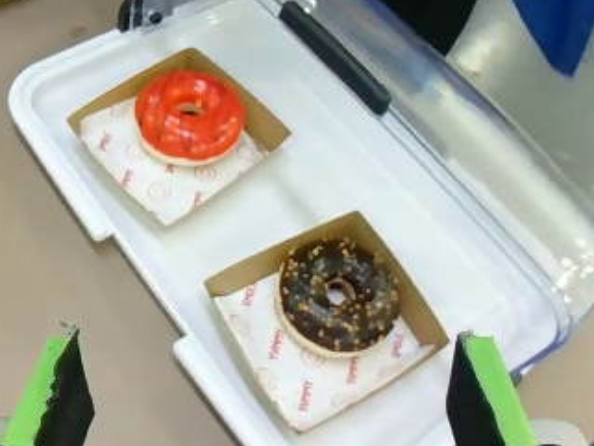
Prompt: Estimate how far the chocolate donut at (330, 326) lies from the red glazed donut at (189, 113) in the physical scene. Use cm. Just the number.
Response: 21.1

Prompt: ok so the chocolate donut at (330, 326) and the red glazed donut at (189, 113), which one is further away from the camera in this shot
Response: red glazed donut

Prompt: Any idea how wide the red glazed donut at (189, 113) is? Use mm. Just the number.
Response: 89

